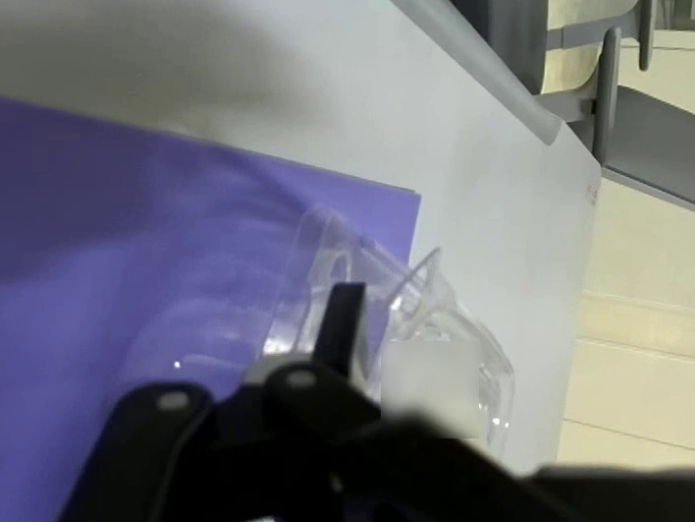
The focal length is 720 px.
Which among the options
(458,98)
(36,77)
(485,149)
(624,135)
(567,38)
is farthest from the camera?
(567,38)

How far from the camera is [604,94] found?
4.000 ft

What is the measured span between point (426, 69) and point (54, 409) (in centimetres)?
24.3

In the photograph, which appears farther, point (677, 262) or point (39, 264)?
point (677, 262)

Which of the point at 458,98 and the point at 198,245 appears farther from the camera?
the point at 458,98

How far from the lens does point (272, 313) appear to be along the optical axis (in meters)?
0.270

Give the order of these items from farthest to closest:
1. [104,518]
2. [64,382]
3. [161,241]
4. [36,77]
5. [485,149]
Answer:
1. [485,149]
2. [161,241]
3. [64,382]
4. [36,77]
5. [104,518]

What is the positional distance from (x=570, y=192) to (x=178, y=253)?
62.8 cm

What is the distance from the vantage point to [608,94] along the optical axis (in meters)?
1.217

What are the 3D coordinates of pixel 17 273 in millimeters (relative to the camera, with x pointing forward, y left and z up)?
(173, 74, -3)

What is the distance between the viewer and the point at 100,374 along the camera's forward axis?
0.661 feet

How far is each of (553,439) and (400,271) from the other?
0.671 m

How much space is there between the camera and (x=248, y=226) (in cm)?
24.9

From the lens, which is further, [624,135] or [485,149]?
[624,135]

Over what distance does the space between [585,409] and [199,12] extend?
15.392 feet

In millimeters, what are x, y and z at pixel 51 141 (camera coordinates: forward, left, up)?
(175, 68, 28)

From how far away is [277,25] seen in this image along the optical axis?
9.57 inches

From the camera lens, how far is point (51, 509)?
0.639 feet

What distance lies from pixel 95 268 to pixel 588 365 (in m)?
4.681

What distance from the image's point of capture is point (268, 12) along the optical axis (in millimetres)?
238

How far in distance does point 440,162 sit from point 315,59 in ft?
0.488

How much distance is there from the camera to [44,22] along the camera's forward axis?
16.7 cm

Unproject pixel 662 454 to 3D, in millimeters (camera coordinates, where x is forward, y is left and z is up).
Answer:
(4290, -1930, -1191)
